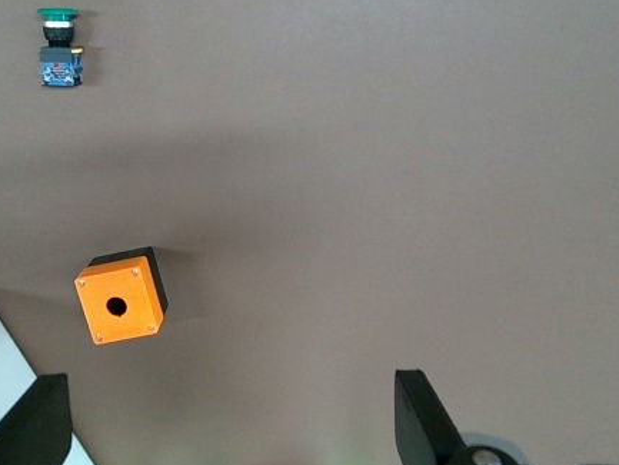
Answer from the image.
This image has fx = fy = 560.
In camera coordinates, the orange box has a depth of 577 mm.
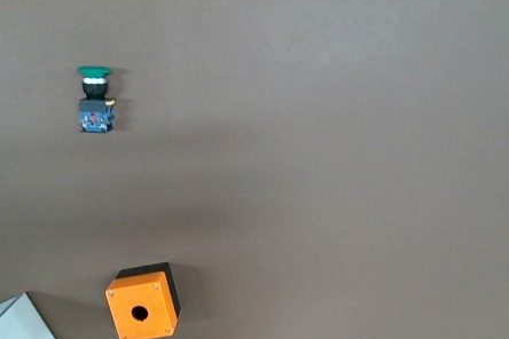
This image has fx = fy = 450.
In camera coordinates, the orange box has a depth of 563 mm.
